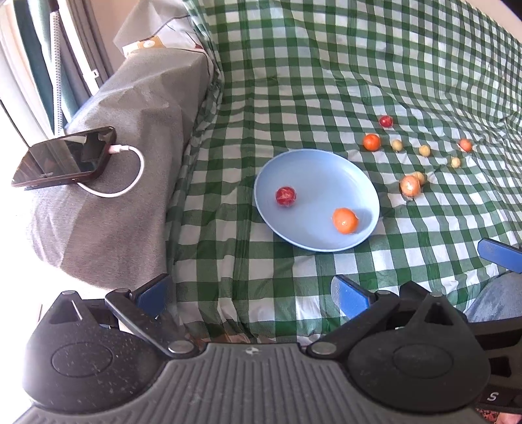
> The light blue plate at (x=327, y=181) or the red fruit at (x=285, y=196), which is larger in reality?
The light blue plate.
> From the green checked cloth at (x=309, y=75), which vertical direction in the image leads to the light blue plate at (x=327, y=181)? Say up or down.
Down.
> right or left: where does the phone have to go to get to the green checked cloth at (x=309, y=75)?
Right.
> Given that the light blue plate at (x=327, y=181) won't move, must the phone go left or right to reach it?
Right.
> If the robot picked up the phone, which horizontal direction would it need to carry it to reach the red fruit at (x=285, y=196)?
Right.
